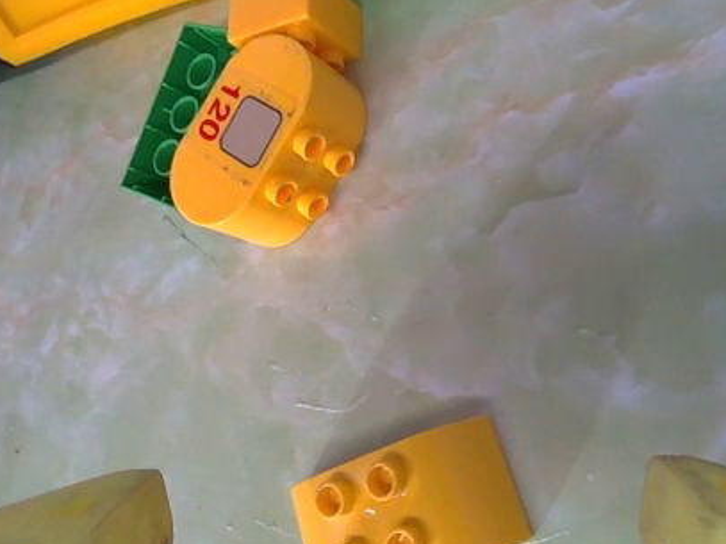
Moving a pointer leftward across the image, is the green brick at pixel x=202, y=54 reached after the yellow lego at pixel x=425, y=505?
yes
If the yellow lego at pixel x=425, y=505 were exchanged with the green brick at pixel x=202, y=54, would the yellow lego at pixel x=425, y=505 have to travel leftward in the camera's view?
yes
